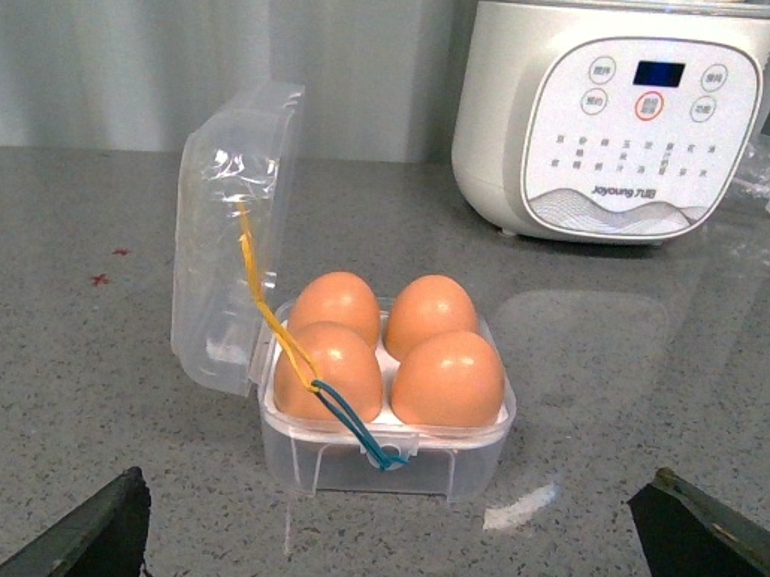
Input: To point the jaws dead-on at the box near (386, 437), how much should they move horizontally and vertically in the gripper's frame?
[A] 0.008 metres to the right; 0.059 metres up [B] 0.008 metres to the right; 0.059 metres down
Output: B
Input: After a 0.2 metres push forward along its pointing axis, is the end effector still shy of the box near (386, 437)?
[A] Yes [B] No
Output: B
